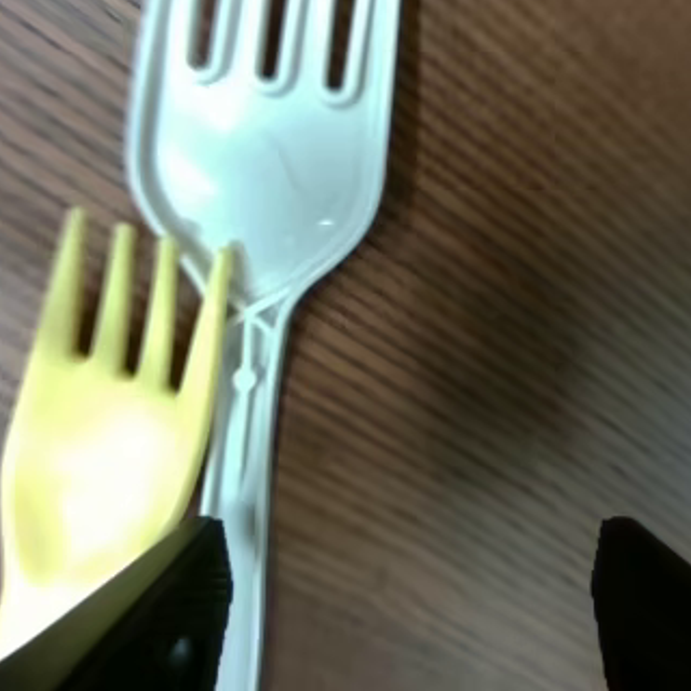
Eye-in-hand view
the white plastic fork near <255, 150> sideways distance from gripper	1.9 cm to the left
Vertical direction from the gripper's centerline to the white plastic fork near <255, 150> in wrist view	Up
